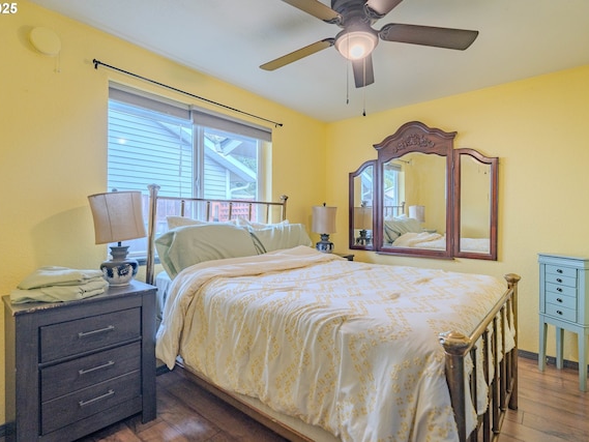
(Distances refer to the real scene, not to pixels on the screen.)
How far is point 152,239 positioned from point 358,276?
1.50 metres

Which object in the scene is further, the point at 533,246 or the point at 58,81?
the point at 533,246

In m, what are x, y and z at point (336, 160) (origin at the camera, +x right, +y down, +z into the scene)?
(0.57, -0.81, 4.12)

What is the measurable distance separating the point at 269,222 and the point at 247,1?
2.13m

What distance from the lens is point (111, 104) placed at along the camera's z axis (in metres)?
2.30

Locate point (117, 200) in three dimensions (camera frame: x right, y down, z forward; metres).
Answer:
(-1.05, -0.12, 1.87)

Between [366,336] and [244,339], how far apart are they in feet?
2.20

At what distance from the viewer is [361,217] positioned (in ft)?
12.4

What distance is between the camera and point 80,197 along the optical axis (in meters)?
2.07

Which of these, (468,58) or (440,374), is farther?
(468,58)

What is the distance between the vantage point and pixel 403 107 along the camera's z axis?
3.48 m

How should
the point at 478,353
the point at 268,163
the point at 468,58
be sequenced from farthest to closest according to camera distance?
the point at 268,163 → the point at 468,58 → the point at 478,353

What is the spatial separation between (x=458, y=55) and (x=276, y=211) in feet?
7.32

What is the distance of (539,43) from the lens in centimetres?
217

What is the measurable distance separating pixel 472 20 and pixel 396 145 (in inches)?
63.8

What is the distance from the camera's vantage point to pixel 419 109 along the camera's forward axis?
11.1 feet

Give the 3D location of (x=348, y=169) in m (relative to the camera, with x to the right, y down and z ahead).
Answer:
(0.70, -0.67, 3.99)

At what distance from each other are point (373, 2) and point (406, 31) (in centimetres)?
27

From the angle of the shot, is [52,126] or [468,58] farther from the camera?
[468,58]

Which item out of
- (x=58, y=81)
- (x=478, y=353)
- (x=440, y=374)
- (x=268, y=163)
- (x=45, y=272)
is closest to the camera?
(x=440, y=374)

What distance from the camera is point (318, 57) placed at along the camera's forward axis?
242cm

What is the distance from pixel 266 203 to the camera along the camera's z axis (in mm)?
3390

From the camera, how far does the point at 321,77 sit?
2.77 m
